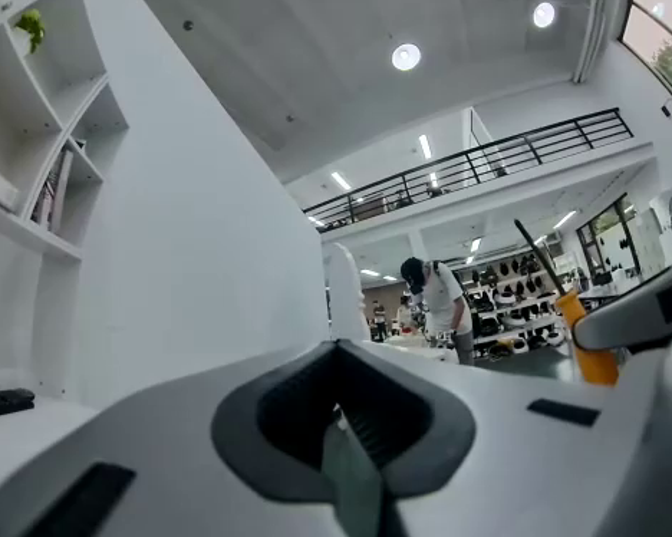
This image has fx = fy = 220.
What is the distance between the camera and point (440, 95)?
Roughly 11.2 feet
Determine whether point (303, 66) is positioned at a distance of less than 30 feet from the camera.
Yes
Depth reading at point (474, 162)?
Roughly 11.3 feet
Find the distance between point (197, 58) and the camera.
Roughly 8.1 feet
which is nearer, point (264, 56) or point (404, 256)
Point (264, 56)
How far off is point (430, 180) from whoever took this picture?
Roughly 12.7 feet
